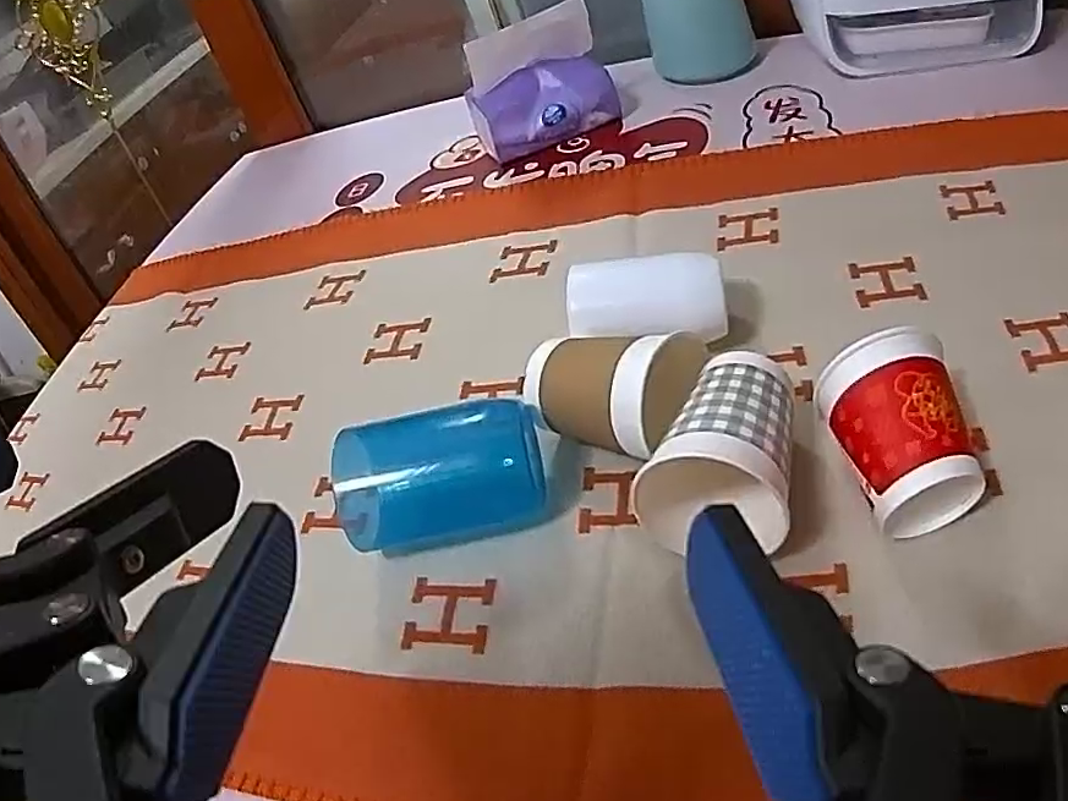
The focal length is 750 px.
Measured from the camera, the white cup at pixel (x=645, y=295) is 0.411 metres away.
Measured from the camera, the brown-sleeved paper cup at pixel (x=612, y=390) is 0.350 metres away.
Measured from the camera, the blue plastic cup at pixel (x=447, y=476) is 0.367 metres away.
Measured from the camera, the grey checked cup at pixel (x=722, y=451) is 0.291 metres away.
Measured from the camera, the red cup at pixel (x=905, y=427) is 0.280 metres away.
